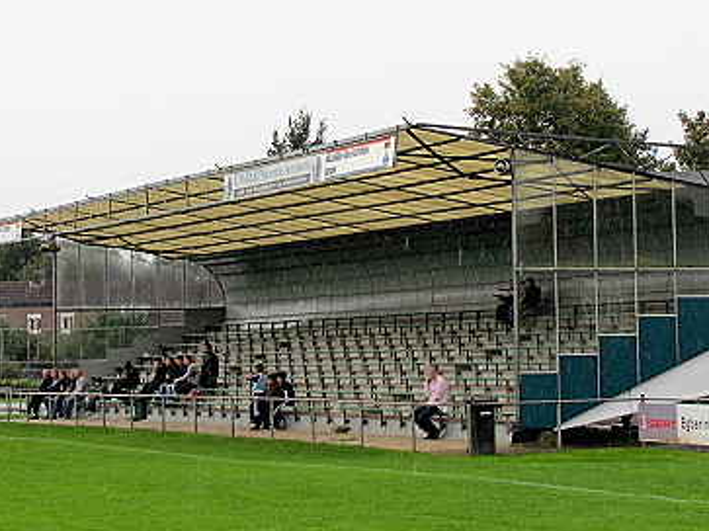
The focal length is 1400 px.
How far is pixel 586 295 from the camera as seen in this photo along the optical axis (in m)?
24.0

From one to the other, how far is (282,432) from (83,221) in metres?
10.1

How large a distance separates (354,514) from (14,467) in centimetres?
829

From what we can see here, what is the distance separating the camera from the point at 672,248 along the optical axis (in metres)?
25.3

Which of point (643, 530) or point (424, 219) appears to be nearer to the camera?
point (643, 530)

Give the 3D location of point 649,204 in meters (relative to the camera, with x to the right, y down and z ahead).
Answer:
(5.29, -1.10, 25.11)

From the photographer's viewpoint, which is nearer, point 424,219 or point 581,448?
point 581,448

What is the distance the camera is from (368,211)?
31.8 meters

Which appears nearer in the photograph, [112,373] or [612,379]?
[612,379]

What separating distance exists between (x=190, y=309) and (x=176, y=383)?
30.3 ft

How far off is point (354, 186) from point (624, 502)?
1446cm

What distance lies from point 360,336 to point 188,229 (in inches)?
202

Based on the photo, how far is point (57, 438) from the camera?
2770 centimetres

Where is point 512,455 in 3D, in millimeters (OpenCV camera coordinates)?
(2404, 2890, 21446)

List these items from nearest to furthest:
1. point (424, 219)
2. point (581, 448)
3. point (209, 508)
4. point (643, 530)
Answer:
1. point (643, 530)
2. point (209, 508)
3. point (581, 448)
4. point (424, 219)

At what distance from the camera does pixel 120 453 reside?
22780 mm

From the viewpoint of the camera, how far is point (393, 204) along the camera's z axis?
30.4 meters

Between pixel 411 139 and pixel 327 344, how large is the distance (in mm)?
13575

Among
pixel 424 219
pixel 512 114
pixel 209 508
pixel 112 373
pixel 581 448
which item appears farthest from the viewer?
pixel 512 114

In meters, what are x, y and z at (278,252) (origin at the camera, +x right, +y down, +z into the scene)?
(-2.14, -0.36, 39.41)

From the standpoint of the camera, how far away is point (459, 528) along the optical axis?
12238 millimetres

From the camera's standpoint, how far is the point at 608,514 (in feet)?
43.0

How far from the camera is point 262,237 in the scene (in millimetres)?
36921
